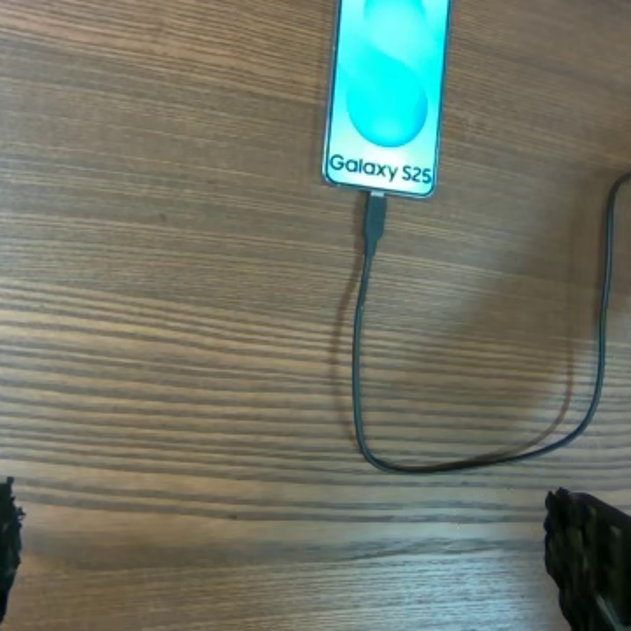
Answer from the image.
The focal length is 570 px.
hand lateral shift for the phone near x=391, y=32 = 56 mm right.
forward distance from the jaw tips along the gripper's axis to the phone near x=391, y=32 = 295 mm.
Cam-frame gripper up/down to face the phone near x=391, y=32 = Up.
